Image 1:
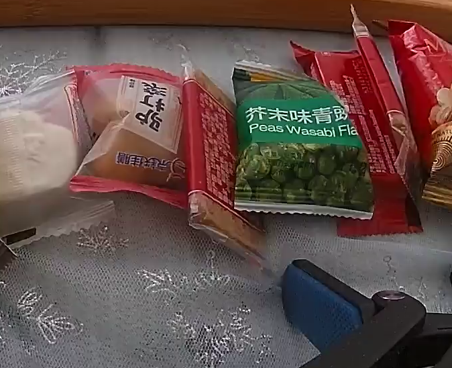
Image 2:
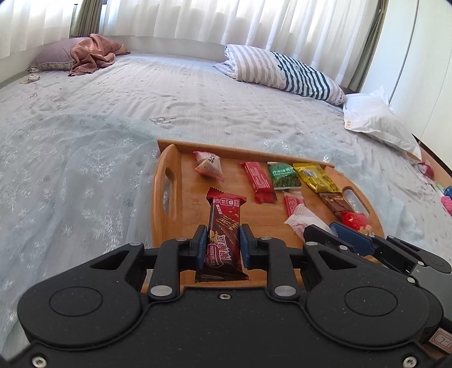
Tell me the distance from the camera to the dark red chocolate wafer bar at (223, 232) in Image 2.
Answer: Its depth is about 150 mm.
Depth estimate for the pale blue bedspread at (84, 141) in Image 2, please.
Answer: It's roughly 310 mm from the lens.
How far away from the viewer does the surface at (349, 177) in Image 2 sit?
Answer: It's 456 mm away.
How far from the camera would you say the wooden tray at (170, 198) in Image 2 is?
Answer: Close to 260 mm.
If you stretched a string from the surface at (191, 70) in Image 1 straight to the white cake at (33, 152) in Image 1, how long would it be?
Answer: Close to 63 mm.
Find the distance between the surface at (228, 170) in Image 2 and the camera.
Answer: Roughly 350 mm from the viewpoint.
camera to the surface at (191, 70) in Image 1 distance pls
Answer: Maybe 175 mm.
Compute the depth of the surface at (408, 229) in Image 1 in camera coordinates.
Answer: Somewhere near 179 mm.
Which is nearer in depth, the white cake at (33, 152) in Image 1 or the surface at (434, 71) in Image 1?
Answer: Should be the white cake at (33, 152) in Image 1.
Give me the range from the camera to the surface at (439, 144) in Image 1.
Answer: 175 mm, roughly.
